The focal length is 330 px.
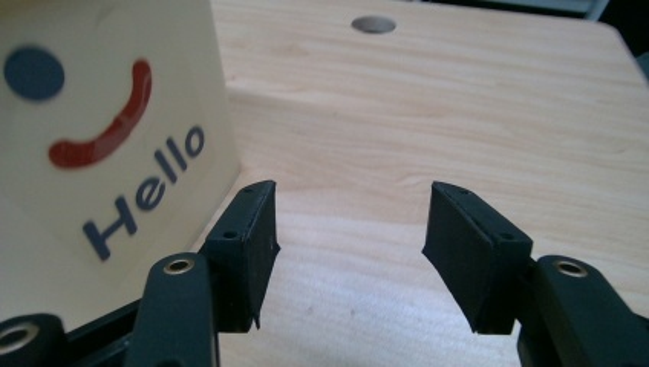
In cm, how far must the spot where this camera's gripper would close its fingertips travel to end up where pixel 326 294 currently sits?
6.6

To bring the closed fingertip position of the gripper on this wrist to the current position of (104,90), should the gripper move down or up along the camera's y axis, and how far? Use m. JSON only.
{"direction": "up", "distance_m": 0.039}

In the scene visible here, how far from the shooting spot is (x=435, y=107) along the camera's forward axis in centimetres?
26.1

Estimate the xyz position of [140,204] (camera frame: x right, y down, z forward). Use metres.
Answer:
(-0.077, 0.009, 0.139)

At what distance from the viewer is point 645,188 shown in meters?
0.202

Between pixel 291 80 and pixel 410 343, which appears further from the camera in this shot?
pixel 291 80

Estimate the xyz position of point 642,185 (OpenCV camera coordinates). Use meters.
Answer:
(0.196, 0.002, 0.204)

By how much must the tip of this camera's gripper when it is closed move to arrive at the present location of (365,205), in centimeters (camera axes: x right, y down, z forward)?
(1.5, 0.6, 8.2)

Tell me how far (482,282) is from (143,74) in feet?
0.443

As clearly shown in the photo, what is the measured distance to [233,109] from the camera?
26.1cm

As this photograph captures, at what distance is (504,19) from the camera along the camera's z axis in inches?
14.90

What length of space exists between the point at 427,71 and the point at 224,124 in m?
0.198

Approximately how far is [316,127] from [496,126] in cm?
13.3

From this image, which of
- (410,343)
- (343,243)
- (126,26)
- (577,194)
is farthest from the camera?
(577,194)

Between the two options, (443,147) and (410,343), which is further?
(443,147)

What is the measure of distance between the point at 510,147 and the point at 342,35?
210 millimetres

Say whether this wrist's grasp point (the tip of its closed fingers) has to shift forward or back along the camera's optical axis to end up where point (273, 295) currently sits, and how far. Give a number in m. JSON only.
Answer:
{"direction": "forward", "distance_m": 0.046}

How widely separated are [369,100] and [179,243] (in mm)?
178

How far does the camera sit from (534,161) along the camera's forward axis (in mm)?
219

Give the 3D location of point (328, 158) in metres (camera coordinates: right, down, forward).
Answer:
(0.003, -0.017, 0.222)

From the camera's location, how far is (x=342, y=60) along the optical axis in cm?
31.3

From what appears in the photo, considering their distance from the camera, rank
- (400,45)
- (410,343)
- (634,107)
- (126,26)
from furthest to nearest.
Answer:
1. (400,45)
2. (634,107)
3. (410,343)
4. (126,26)

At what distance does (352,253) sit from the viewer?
0.174m

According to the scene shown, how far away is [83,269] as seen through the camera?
106 millimetres

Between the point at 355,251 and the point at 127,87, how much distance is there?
0.126 metres

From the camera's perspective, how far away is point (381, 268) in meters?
0.167

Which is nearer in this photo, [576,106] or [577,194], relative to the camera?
[577,194]
